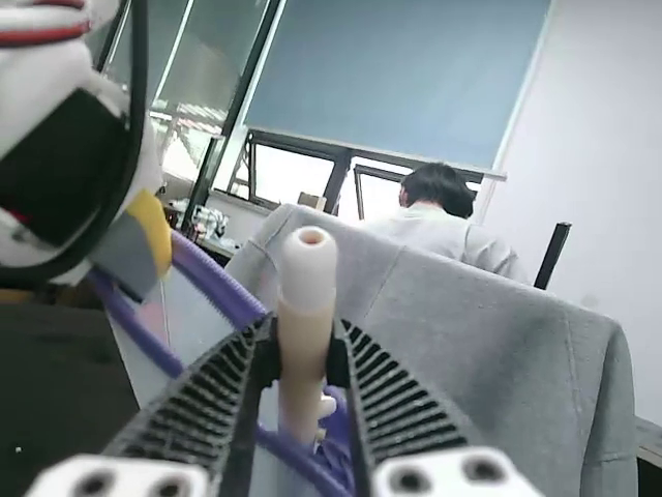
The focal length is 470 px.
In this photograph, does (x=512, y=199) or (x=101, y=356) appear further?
(x=512, y=199)

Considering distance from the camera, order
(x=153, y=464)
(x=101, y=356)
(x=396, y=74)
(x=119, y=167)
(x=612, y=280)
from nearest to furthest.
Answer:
(x=153, y=464), (x=119, y=167), (x=101, y=356), (x=612, y=280), (x=396, y=74)

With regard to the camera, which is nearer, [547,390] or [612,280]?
[547,390]

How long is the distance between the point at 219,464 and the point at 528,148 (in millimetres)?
2345

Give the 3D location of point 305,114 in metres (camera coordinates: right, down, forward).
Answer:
(-0.120, -0.805, 2.924)

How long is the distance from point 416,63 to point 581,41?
0.80m

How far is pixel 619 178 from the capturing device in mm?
1938

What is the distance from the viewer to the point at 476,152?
2.31 meters

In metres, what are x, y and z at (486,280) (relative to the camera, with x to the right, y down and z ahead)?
(0.182, 0.041, 0.530)

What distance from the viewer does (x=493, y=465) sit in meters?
0.08

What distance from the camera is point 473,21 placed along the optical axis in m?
2.45

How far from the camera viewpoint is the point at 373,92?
2.69m

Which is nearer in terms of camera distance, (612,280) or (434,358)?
(434,358)

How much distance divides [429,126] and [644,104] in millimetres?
934

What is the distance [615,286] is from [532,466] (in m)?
1.66

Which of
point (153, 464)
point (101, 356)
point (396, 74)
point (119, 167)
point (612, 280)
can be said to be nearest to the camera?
point (153, 464)

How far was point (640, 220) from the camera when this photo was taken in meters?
1.86

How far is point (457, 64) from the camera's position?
244.7 centimetres

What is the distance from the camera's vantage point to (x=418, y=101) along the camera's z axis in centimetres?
252.6

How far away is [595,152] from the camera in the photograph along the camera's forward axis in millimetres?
2006

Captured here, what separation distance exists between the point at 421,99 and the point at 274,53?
3.893 ft

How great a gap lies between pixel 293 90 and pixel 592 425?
2.82m

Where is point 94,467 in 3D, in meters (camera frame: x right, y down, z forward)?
(-0.036, 0.035, 0.073)
